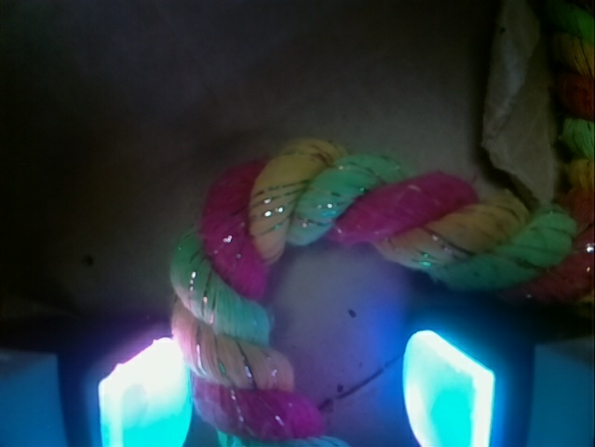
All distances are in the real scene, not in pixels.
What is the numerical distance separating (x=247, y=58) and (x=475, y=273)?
6.2 cm

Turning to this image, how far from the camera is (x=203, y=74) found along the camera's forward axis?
65 mm

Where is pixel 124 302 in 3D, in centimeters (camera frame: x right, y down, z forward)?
(-3.5, 1.6, 6.6)

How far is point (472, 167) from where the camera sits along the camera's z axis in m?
0.064

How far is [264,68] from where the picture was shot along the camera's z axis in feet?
0.218

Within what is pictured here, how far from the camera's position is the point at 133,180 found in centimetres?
6.7

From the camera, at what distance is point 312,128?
0.219ft

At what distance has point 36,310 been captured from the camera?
6.6 centimetres

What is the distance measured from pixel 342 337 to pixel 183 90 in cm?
6.2

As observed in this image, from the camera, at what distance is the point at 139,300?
0.066 meters

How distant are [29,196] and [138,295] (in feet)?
0.113

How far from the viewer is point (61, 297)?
6.7 cm

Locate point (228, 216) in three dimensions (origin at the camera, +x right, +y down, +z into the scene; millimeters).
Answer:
(-9, -2, 52)

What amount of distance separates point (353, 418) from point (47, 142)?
0.291ft
